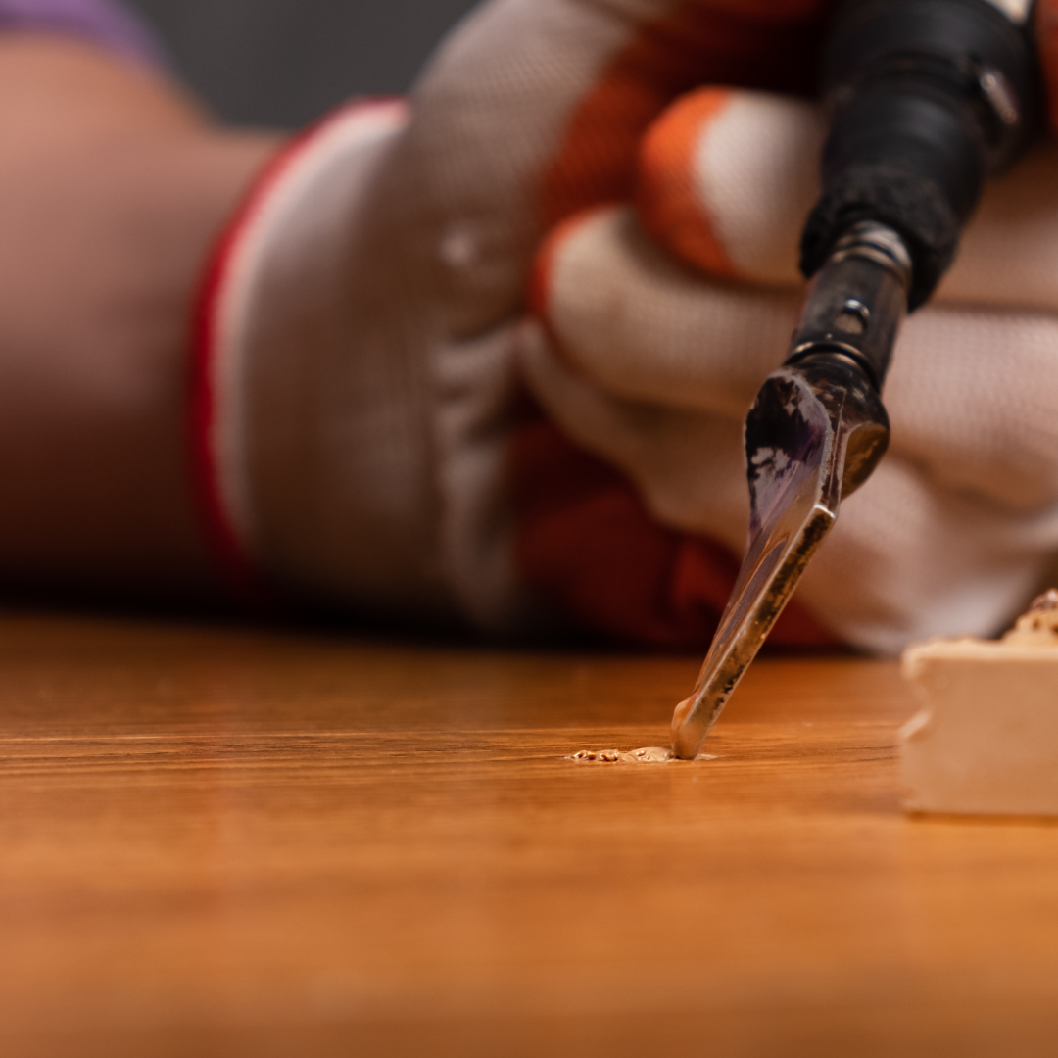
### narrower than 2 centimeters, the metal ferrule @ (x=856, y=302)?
Yep.

